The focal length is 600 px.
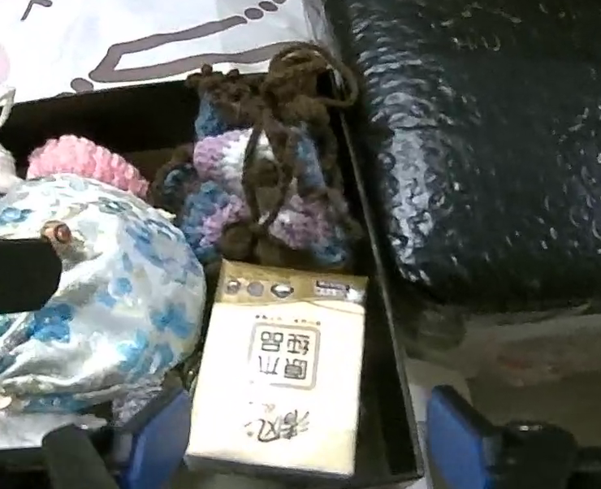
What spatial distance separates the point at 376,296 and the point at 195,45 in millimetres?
220

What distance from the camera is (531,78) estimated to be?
235mm

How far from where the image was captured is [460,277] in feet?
0.677

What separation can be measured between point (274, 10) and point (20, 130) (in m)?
0.186

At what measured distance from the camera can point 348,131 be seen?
0.240 m

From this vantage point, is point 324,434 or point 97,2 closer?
point 324,434

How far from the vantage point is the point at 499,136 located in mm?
224

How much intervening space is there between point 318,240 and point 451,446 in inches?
4.92

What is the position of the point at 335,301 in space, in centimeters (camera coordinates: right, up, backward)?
(1.2, -1.9, -20.2)

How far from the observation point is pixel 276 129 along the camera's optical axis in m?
0.217

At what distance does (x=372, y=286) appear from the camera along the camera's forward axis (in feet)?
0.685

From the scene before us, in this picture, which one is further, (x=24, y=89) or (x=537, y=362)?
(x=24, y=89)

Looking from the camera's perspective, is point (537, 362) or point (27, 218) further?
point (537, 362)

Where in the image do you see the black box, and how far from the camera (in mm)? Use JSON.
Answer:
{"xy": [386, 335], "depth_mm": 194}

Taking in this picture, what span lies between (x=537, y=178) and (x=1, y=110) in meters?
0.230

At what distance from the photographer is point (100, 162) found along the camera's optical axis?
0.803 feet

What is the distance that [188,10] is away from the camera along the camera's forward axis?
362 mm

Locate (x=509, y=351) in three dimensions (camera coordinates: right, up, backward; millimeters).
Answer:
(95, -49, -259)
